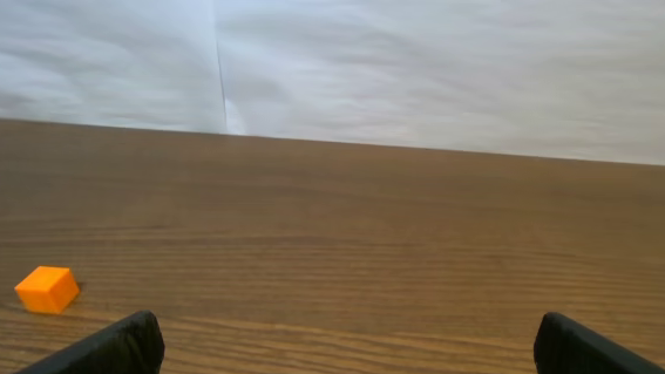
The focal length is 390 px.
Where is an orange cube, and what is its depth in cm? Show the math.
Position in the image: (47, 291)
Endpoints: (32, 271), (64, 307)
Size in the image = √((64 - 32)² + (307 - 271)²) = 48 px
Physical size ≈ 3.9 cm
Depth = focal length × physical size / size in the image = 390 × 3.9 / 48 = 31.7 cm
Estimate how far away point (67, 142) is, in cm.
58.4
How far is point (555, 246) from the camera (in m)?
0.432
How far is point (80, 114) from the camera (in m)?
0.637
